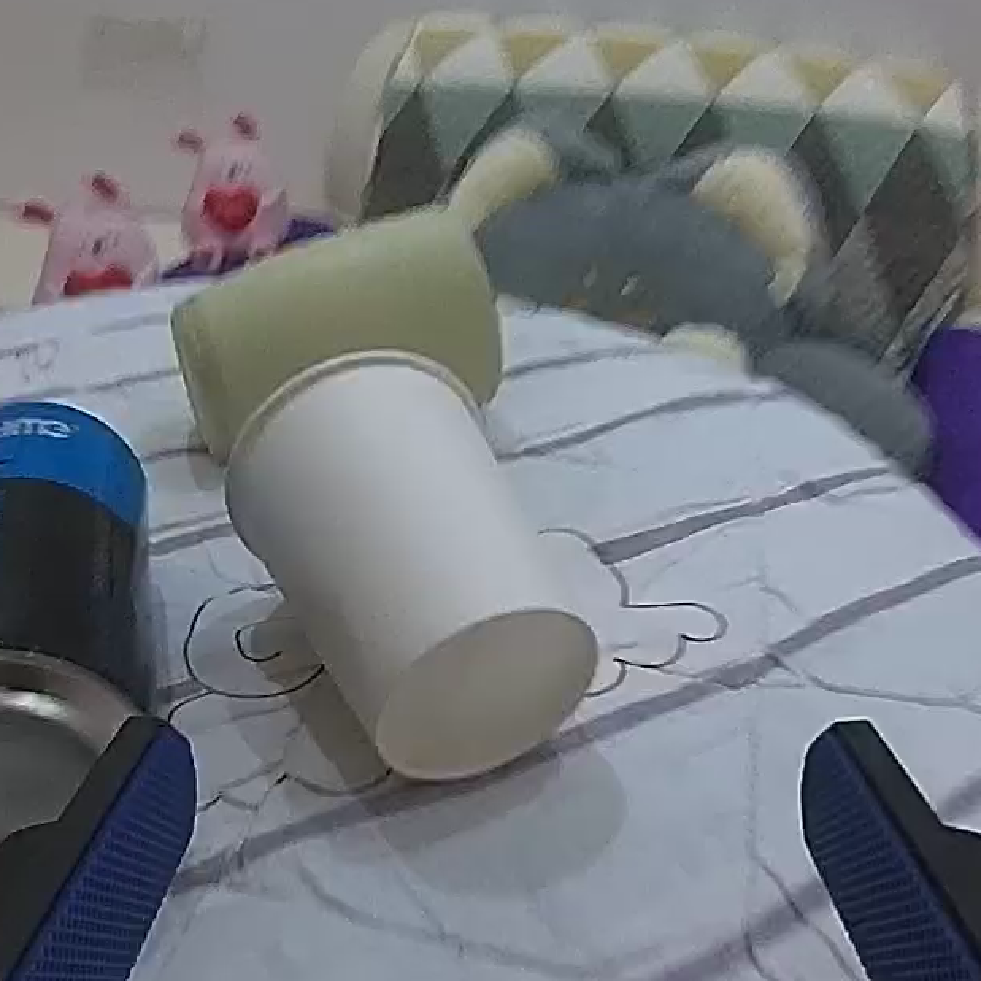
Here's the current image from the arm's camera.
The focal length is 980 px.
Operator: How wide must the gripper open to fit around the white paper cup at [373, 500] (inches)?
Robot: 2.2 inches
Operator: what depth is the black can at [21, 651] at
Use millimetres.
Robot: 166 millimetres
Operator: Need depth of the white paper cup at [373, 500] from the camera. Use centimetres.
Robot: 21.4 centimetres
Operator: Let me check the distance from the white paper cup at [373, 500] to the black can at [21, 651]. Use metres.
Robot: 0.083 metres
